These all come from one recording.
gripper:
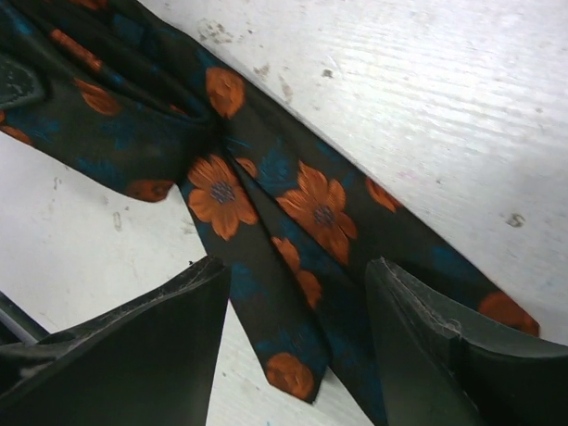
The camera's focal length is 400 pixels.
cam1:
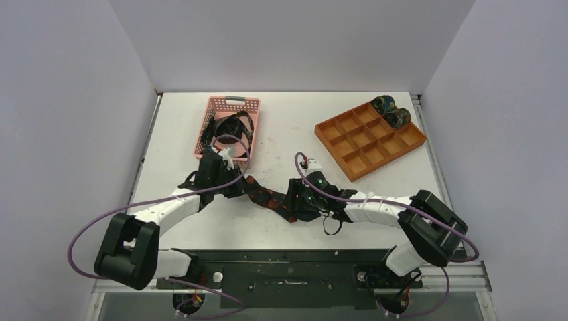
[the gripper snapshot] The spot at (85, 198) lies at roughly 10.2 in from the camera.
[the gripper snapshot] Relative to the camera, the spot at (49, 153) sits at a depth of 7.2 in.
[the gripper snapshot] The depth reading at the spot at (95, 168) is 7.2 in.
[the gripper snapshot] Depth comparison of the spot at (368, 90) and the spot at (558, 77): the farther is the spot at (368, 90).
